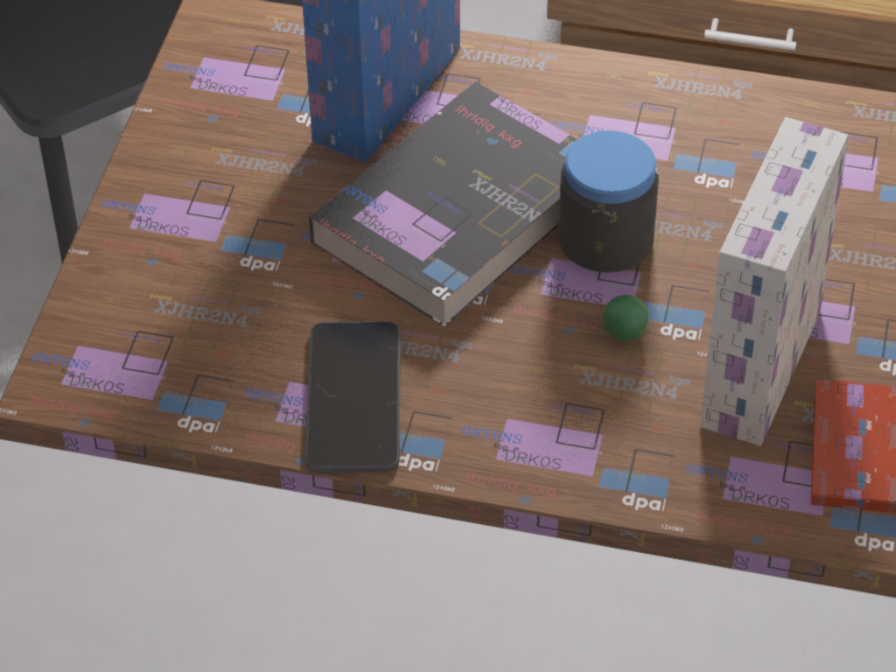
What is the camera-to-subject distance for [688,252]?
211.3cm

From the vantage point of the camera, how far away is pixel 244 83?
7.423 feet

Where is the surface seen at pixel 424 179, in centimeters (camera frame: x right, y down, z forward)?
(-2.1, -13.9, 212.7)

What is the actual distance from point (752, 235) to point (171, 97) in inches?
26.04

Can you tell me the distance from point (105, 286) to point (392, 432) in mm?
306

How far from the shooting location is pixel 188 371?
2.027m

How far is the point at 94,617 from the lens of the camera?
2937 mm

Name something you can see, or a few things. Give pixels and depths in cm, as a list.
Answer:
- box (772, 280): 182.2 cm
- phone (353, 397): 199.5 cm

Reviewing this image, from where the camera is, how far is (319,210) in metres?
2.103

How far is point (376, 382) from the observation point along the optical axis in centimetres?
200.6

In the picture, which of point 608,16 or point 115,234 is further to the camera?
point 608,16

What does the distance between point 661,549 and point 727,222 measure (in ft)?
1.165

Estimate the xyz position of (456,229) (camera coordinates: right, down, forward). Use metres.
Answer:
(0.007, -0.092, 2.086)

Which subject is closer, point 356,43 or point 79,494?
point 356,43

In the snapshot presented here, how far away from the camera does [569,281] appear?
6.862 ft

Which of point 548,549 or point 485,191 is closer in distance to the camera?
point 485,191

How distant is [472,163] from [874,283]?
1.214 feet

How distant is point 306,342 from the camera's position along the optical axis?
204.7cm
